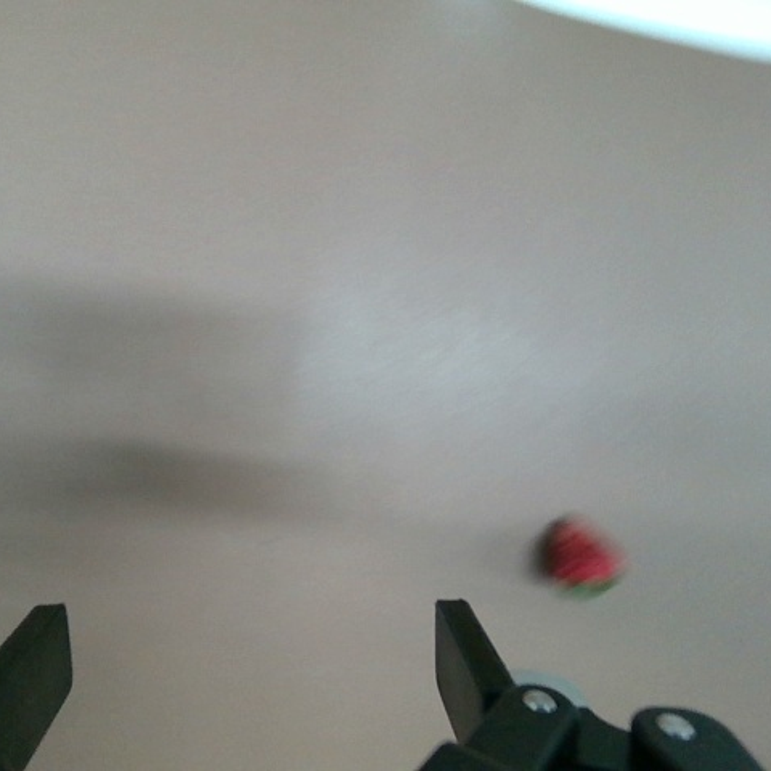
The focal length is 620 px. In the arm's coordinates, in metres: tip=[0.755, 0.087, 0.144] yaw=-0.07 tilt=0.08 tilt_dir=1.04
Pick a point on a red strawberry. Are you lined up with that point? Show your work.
Red strawberry: pixel (582, 558)
Where the gripper would land: (260, 493)
Error right in the image ≈ 0.158 m
Error up in the image ≈ -0.032 m
Image right, in the arm's axes = (cos(yaw), sin(yaw)) = (cos(-0.07), sin(-0.07)) = (0.998, -0.070)
Image up, in the arm's axes = (-sin(yaw), cos(yaw)) = (0.070, 0.998)
Move = error right × image right + error up × image up = 0.158 × (0.998, -0.070) + (-0.032) × (0.070, 0.998) = (0.155, -0.043) m
New position = tip + move = (0.755, 0.087) + (0.155, -0.043) = (0.910, 0.044) m
Length of the move = √(0.155² + (-0.043)²) = 0.161 m
Lined up (within 0.02 m)? 0.161 ≥ 0.02, so no
